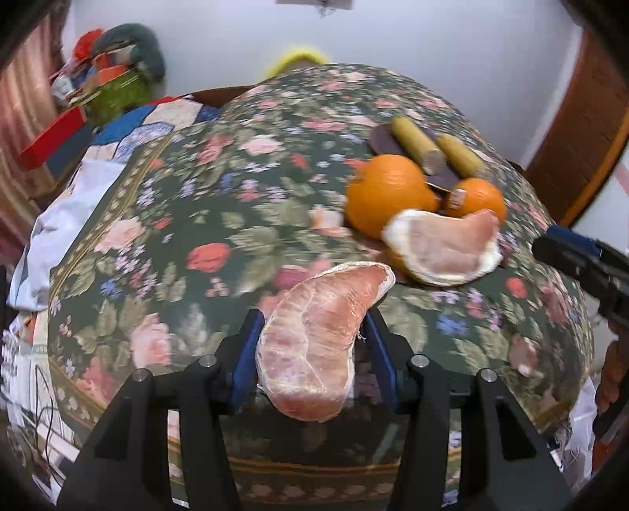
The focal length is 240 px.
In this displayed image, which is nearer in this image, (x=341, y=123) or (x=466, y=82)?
(x=341, y=123)

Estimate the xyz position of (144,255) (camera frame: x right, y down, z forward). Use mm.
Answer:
(-144, 1, 168)

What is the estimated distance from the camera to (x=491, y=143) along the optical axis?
4.973 feet

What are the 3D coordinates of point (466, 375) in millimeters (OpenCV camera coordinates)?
(56, 45, 69)

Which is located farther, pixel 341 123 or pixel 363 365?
pixel 341 123

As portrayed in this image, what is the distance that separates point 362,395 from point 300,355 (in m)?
0.05

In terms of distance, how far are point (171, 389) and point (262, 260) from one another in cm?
10.0

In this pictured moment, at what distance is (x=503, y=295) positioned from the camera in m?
0.16

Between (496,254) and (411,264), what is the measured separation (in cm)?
10.1

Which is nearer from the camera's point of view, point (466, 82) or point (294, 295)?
point (294, 295)

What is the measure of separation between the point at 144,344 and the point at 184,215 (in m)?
0.11

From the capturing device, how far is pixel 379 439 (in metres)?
0.10

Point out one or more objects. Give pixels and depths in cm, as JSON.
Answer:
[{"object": "peeled pink pomelo segment", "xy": [315, 338], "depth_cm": 9.7}, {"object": "floral tablecloth", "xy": [177, 244], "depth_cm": 16.0}]

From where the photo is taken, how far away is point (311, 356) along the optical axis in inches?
3.61

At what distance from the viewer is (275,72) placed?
1122 millimetres

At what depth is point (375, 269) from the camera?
0.14 m

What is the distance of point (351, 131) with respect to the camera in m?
0.30

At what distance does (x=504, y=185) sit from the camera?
29.5 centimetres
